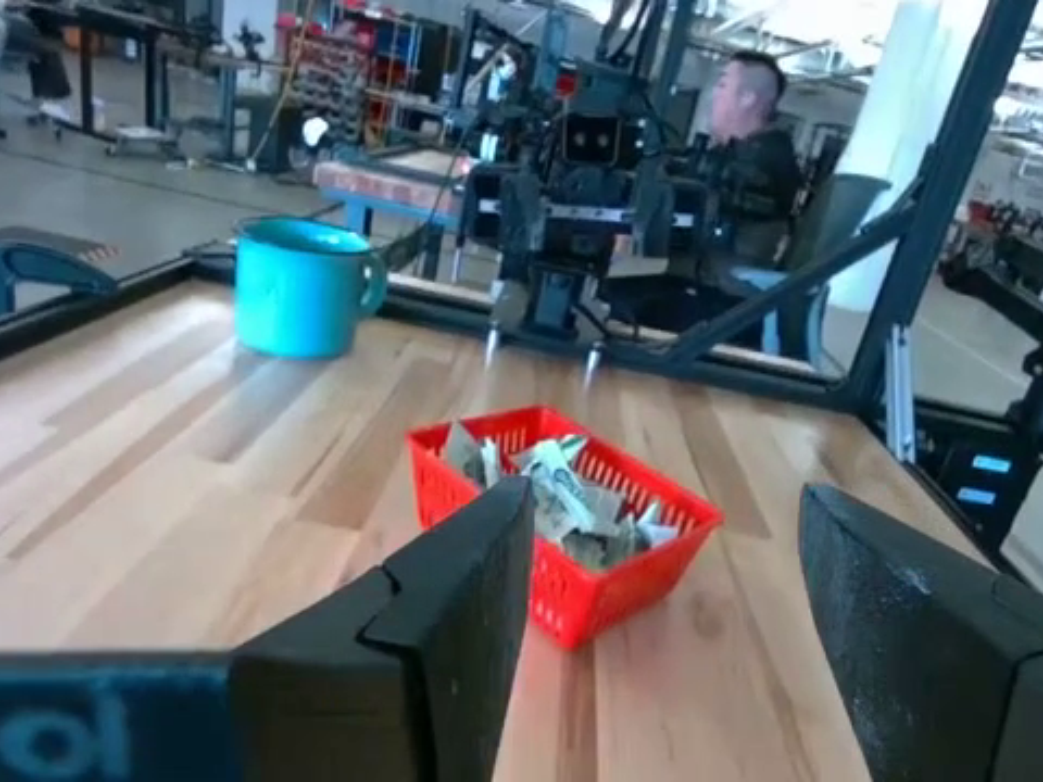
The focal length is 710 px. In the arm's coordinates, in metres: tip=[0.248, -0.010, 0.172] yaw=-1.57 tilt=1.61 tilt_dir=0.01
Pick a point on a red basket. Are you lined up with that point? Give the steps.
Red basket: at (587, 600)
Where the gripper would land if lowered straight down: below the picture
Error right in the picture ≈ 0.008 m
Error up in the picture ≈ 0.183 m
Picture right, in the arm's axes = (cos(yaw), sin(yaw)) = (cos(-1.57), sin(-1.57)) = (0.001, -1.000)
Picture up, in the arm's axes = (-sin(yaw), cos(yaw)) = (1.000, 0.001)
Move = error right × picture right + error up × picture up = 0.008 × (0.001, -1.000) + 0.183 × (1.000, 0.001) = (0.183, -0.008) m
New position = tip + move = (0.248, -0.010) + (0.183, -0.008) = (0.431, -0.018) m
Length of the move = √(0.183² + (-0.008)²) = 0.183 m
Lined up (within 0.02 m)? 0.183 ≥ 0.02, so no
